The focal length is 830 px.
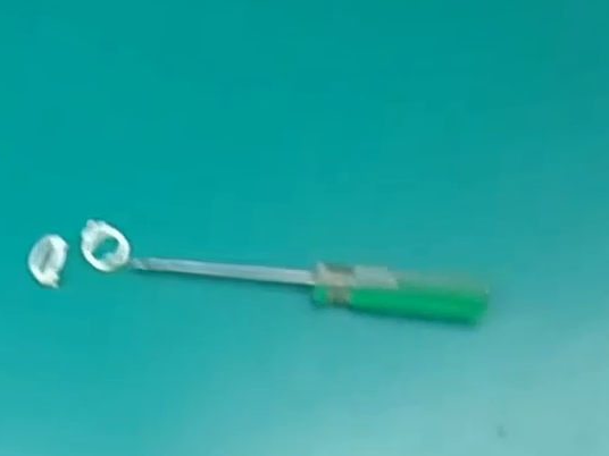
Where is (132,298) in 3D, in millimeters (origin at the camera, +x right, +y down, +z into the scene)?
(-85, 35, 410)

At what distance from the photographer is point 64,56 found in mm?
407

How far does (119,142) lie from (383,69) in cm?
14.1

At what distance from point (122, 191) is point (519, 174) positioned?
20.0 cm

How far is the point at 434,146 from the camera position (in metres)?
0.42

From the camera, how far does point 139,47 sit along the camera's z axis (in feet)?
1.40

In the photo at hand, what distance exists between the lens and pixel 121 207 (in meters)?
0.42

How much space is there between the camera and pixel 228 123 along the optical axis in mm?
437

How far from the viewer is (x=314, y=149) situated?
43.8cm

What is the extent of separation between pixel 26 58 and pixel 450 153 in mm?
214

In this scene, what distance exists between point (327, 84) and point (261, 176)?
0.198 feet

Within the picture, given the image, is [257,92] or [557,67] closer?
[557,67]

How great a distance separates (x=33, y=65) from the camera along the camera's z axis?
1.311ft

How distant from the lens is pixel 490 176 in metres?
0.41

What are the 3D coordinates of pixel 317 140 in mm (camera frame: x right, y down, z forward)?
(7, -47, 439)

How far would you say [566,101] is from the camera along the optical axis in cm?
39.3

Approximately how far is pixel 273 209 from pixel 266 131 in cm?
4.2

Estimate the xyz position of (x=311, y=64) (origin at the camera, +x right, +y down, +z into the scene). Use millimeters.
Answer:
(4, -87, 441)

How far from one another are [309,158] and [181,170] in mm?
68
